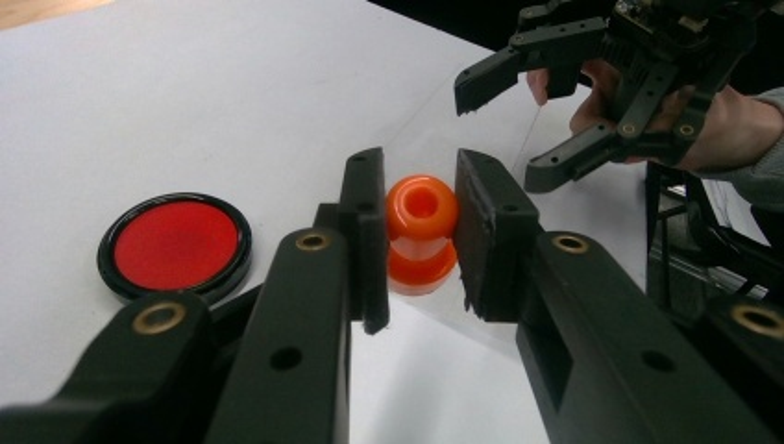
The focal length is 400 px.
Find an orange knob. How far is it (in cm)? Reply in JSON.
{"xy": [420, 198], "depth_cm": 10.6}
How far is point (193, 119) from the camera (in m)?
0.279
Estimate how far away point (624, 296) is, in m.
0.062
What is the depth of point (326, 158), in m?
0.280
